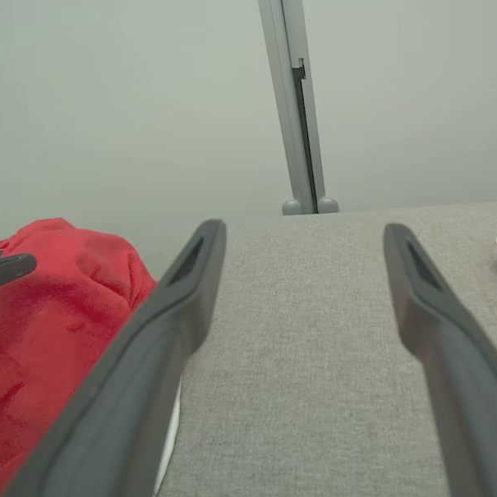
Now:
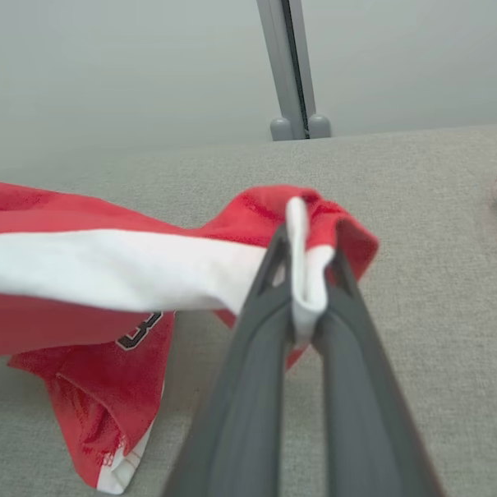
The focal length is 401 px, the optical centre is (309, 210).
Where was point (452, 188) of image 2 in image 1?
[454, 252]
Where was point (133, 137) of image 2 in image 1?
[153, 215]
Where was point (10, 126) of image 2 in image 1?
[38, 202]
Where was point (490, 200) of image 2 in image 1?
[490, 262]
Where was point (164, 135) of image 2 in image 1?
[182, 214]
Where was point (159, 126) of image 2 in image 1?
[179, 205]
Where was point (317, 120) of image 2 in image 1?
[326, 202]
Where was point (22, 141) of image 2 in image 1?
[47, 217]
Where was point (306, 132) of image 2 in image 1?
[316, 211]
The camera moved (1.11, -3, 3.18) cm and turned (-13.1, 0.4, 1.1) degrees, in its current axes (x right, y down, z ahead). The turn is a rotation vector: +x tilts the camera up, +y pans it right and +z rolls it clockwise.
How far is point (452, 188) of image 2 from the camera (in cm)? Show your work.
Match in image 1: (454, 252)
Lens distortion: small
Corrected for the turn = (454, 252) rotated by (13.1, -0.4, -1.1) degrees = (451, 157)
Parallax in y = 157 − 188 = -31 px
Pixels from centre = 157 − 210 = -53 px
Depth = (focal length × move down − pixels from centre × move ahead) / parallax = (401 × (-3) − (-53) × 3.18) / (-31) = (-1203 − (-168.54)) / (-31) = -1034.46 / (-31) = 33.4 cm
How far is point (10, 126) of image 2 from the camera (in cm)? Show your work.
Match in image 1: (38, 202)
Lens distortion: too large to triangulate
Depth ≈ 80.3 cm
